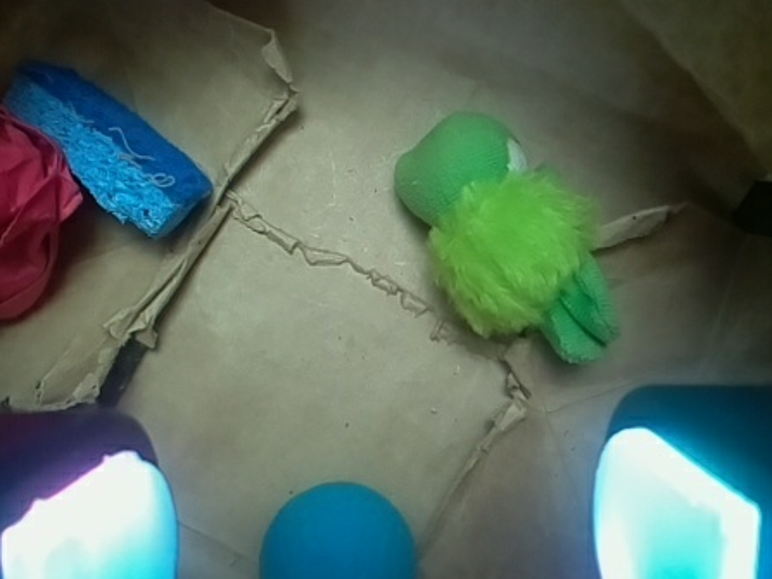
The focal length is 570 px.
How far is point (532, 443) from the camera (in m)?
0.166
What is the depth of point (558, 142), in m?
0.180
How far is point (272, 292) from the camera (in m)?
0.179
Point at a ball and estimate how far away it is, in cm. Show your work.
Pixel: (339, 560)
Edges: (261, 565), (415, 565)
Size in pixels = 415 − 261 = 154 px
Actual size ≈ 3.8 cm
Distance from the camera = focal length × actual size ÷ size in pixels = 570 × 3.8 ÷ 154 = 14.1 cm
